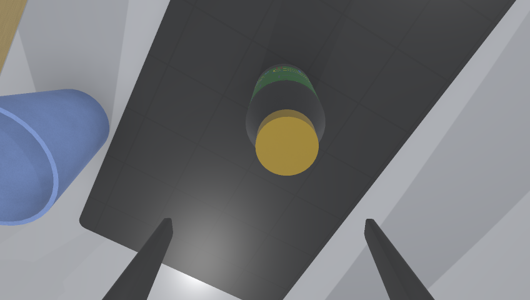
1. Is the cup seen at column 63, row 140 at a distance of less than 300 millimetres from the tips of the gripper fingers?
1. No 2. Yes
2.
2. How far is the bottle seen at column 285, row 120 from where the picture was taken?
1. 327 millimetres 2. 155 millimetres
2.
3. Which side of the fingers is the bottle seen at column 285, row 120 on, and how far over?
8 millimetres right
